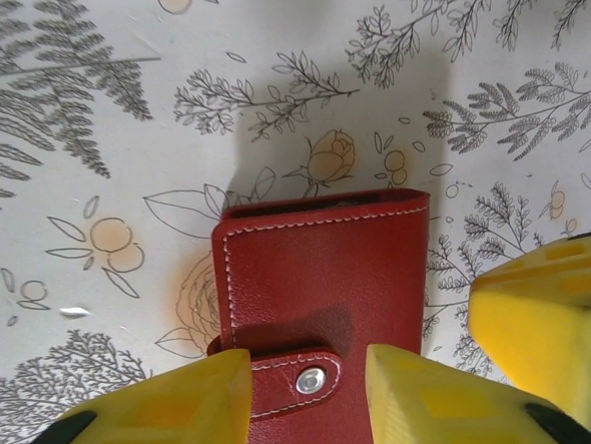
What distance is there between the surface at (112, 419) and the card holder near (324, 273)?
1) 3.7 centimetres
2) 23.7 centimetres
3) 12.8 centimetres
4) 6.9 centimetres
4) 6.9 centimetres
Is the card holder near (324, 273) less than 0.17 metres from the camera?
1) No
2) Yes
2) Yes
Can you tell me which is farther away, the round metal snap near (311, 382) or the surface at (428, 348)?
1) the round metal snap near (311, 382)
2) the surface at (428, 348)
2) the surface at (428, 348)
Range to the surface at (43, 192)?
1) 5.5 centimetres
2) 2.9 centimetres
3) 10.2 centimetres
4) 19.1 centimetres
3) 10.2 centimetres
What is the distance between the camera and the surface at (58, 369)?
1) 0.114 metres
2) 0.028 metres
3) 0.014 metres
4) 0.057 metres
1) 0.114 metres
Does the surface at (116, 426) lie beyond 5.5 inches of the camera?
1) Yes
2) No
2) No
